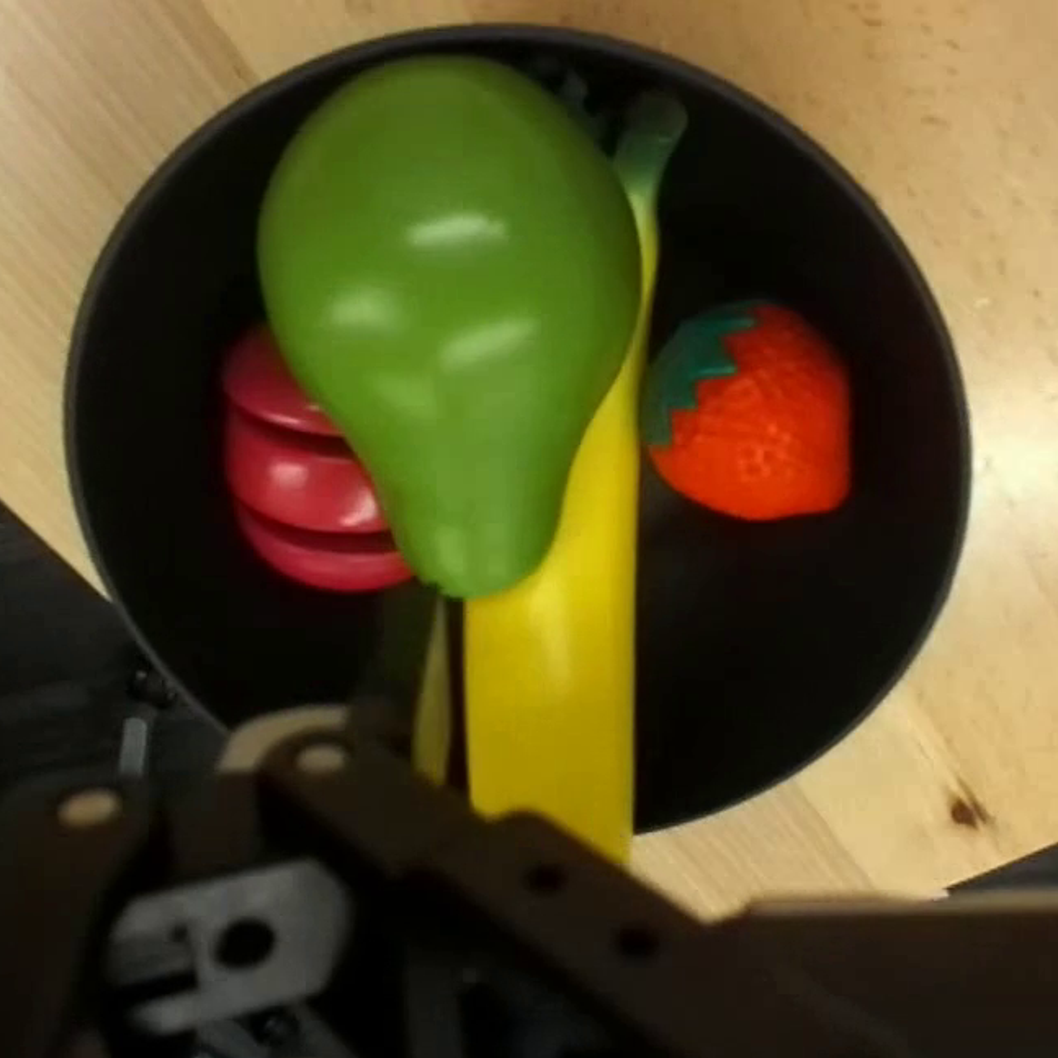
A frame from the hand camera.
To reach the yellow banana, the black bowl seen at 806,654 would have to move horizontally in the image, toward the left.
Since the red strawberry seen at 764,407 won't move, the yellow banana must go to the right in the image to meet it.
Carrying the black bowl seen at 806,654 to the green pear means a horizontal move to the left in the frame.
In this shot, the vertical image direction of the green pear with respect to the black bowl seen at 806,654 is up.
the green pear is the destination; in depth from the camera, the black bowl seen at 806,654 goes closer
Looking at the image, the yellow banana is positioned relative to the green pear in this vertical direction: down.
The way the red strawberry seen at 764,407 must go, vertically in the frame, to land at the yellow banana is down.
